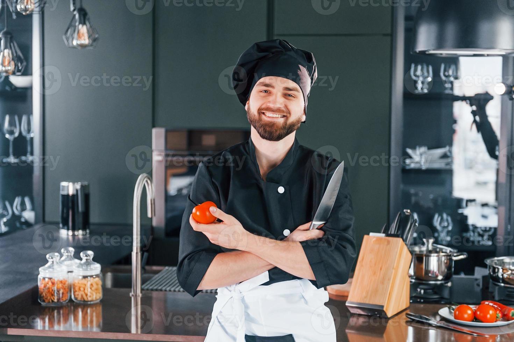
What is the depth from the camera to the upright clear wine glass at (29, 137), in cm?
301.0
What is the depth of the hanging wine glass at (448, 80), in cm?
288.5
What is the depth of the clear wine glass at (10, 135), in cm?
289.5
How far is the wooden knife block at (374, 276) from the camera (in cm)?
153.9
